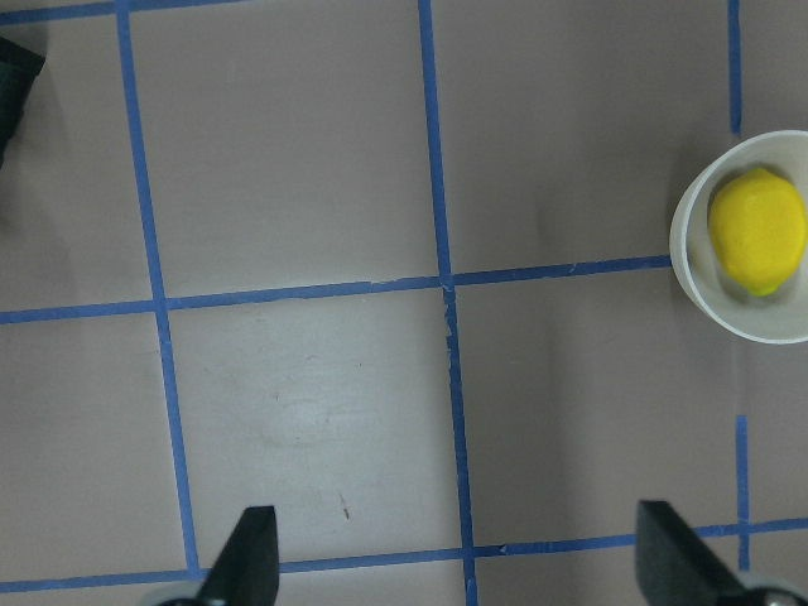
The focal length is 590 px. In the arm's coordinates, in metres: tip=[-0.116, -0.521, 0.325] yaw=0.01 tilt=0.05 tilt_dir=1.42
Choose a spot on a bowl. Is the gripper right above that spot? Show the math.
Bowl: pixel (775, 318)
Spot straight below the gripper: (422, 349)
Offset right in the picture ≈ 0.273 m
Offset up in the picture ≈ 0.021 m
Picture right, in the arm's axes = (cos(yaw), sin(yaw)) = (cos(0.01), sin(0.01)) = (1.000, 0.010)
Picture up, in the arm's axes = (-sin(yaw), cos(yaw)) = (-0.010, 1.000)
Move = offset right · picture right + offset up · picture up = 0.273 · (1.000, 0.010) + 0.021 · (-0.010, 1.000) = (0.273, 0.024) m
New position = tip + move = (-0.116, -0.521) + (0.273, 0.024) = (0.157, -0.497) m
Length of the move = √(0.273² + 0.024²) = 0.274 m
Lined up (within 0.02 m)? 0.274 ≥ 0.02, so no
